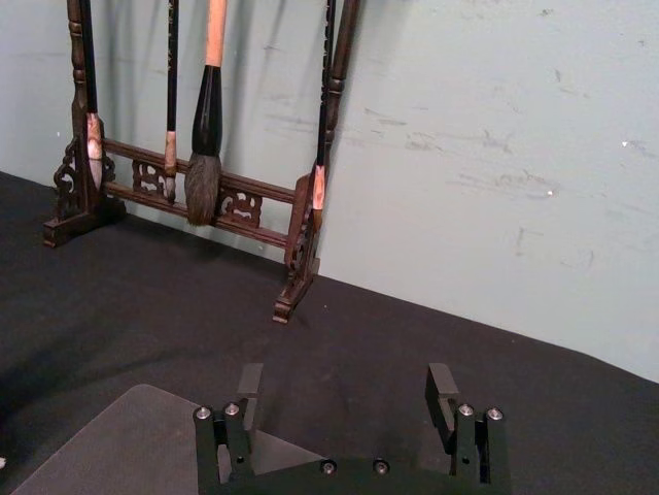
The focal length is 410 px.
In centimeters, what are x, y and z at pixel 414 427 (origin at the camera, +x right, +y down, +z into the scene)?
(6.2, 12.7, 28.5)

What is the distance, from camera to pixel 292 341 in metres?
0.345

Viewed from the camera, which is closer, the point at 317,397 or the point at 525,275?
the point at 317,397

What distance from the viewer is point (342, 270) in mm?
441

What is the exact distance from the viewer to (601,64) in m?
0.304

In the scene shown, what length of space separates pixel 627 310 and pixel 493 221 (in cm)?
14.6

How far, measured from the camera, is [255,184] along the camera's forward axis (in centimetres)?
37.3

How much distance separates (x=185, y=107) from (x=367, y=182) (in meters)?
0.210

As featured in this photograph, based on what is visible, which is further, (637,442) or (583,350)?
(583,350)

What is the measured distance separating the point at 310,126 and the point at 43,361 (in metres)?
0.291

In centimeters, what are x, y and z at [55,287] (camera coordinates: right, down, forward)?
(-23.9, 3.5, 35.4)

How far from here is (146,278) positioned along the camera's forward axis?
0.387 m

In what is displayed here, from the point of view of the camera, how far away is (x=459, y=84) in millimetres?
338

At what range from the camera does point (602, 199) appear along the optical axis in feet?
1.110

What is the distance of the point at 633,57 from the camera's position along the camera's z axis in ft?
0.974

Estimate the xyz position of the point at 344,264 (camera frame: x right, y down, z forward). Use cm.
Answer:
(1.9, 1.8, 43.7)

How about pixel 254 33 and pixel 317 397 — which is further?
pixel 254 33

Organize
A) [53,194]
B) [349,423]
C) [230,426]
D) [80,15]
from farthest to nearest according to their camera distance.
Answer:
1. [53,194]
2. [80,15]
3. [349,423]
4. [230,426]

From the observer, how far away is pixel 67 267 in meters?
0.382

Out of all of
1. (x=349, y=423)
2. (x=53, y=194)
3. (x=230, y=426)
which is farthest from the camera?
(x=53, y=194)

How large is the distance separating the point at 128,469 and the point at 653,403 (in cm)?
41.3

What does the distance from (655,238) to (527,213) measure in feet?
0.334

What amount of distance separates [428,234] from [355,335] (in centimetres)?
12.2
